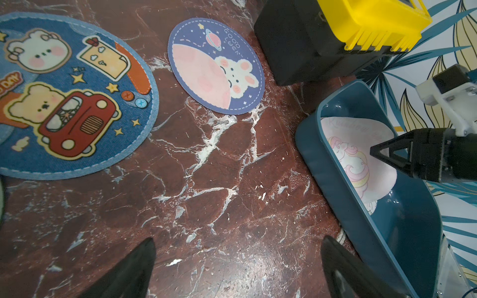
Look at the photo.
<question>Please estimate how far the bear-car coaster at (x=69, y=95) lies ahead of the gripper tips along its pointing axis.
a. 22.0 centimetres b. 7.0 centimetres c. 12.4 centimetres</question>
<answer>c.</answer>
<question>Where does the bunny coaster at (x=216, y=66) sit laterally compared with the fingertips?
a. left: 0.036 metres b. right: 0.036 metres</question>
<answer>a.</answer>
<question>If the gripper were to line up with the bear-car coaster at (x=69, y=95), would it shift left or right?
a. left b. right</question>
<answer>a.</answer>
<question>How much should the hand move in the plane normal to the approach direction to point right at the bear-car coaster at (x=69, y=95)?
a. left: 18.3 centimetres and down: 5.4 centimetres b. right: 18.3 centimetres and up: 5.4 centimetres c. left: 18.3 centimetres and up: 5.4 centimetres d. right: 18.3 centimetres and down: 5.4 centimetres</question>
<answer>c.</answer>
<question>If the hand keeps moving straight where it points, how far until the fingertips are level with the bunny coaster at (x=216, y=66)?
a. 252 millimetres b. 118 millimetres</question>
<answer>a.</answer>
